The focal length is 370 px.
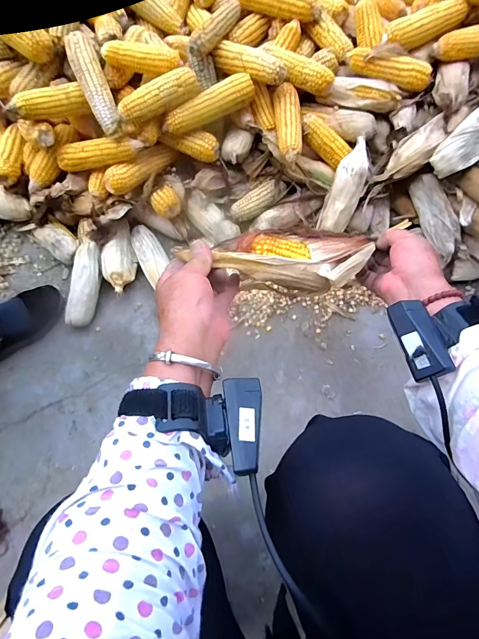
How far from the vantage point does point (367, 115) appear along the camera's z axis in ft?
2.407

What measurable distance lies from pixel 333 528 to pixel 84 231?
751 mm

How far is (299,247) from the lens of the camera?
409 millimetres

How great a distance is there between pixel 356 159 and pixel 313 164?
0.088 meters

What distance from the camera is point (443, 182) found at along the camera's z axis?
75.2 cm

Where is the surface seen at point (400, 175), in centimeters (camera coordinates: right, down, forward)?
(31.6, -28.3, 73.1)

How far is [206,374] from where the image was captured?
0.302m

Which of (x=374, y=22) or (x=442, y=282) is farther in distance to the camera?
(x=374, y=22)

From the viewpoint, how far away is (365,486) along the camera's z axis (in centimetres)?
25.7

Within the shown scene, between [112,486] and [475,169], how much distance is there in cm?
80.0

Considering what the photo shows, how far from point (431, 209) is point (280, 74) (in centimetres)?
39.0

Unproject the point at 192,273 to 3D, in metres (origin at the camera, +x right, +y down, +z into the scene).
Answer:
(-0.041, -0.041, 0.329)

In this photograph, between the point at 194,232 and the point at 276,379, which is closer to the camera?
the point at 276,379

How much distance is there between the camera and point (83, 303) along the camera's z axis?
0.745 m

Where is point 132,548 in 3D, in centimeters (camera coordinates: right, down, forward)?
(-6.0, 12.8, 20.9)

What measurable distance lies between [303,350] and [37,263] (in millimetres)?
612

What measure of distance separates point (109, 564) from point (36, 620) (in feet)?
0.126

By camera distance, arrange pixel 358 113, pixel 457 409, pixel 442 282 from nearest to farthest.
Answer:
pixel 457 409, pixel 442 282, pixel 358 113

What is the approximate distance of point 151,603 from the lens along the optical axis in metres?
0.200

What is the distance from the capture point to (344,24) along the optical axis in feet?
2.618

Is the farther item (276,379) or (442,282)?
(276,379)

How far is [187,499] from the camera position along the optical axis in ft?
0.799

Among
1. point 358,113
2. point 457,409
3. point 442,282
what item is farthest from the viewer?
point 358,113
